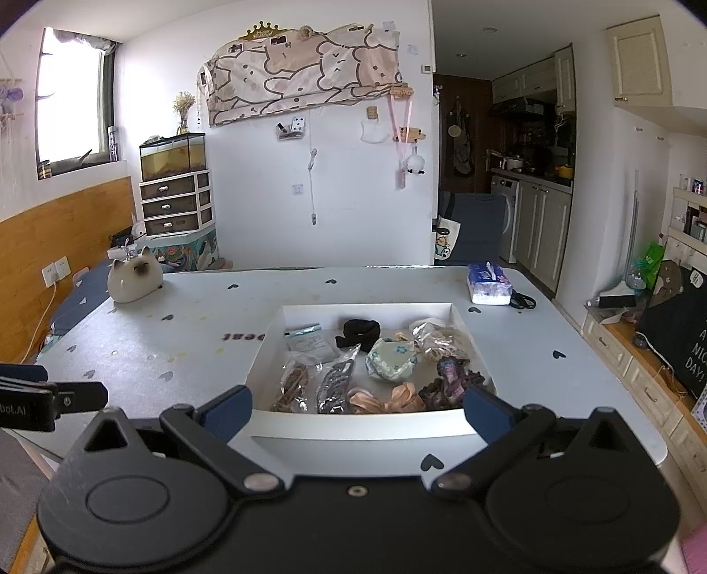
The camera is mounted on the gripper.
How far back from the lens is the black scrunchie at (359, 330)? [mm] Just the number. 547
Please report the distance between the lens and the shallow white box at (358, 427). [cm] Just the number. 36.4
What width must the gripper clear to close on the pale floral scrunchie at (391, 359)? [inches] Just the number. 2.7
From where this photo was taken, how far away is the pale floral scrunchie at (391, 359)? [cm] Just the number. 45.3
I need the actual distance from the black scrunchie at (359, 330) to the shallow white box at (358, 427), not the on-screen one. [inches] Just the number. 8.2
